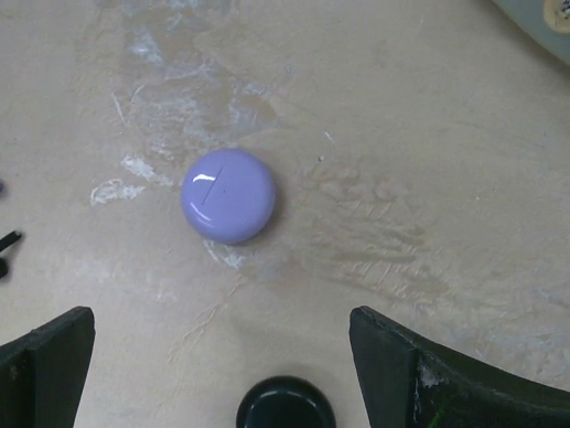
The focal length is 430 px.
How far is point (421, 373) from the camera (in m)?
0.10
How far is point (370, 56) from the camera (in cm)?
23.3
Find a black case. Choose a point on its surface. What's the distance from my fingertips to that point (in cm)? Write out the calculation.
Where the fingertips would meet: pixel (221, 316), depth ≈ 15.0 cm
Black case: pixel (287, 426), depth ≈ 20.7 cm
Forward = object depth − fingertip depth = 20.7 − 15.0 = 5.7 cm
Right of the fingertips ≈ 3.1 cm
Down from the fingertips ≈ 5.9 cm
Straight-line distance = √(forward² + right² + down²) = √(5.7² + 3.1² + 5.9²) = 8.8 cm
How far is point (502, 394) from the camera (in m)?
0.07
